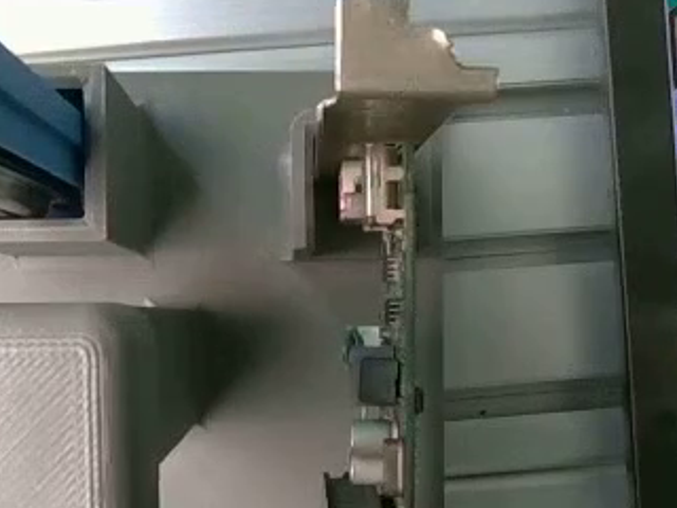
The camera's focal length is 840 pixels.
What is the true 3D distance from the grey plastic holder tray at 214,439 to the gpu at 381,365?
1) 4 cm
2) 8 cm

2)

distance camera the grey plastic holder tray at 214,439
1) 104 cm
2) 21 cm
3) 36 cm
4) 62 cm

2)

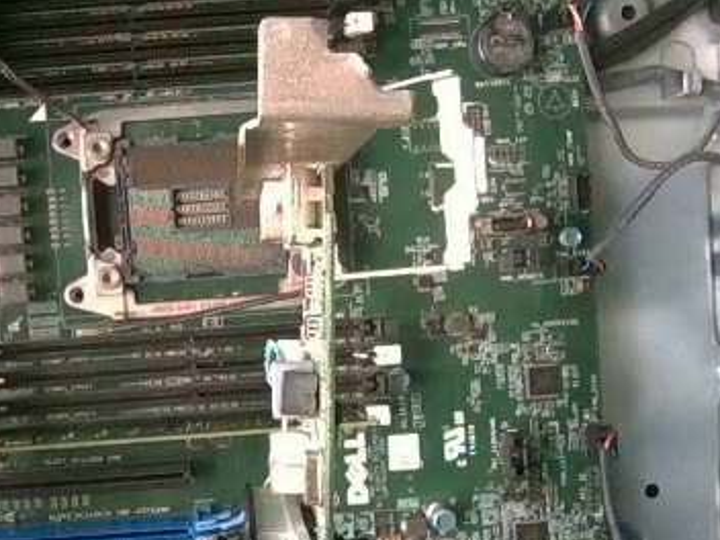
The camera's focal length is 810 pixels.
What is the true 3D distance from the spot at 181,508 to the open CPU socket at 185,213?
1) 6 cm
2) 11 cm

2)

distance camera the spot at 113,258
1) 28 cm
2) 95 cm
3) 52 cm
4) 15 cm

1)

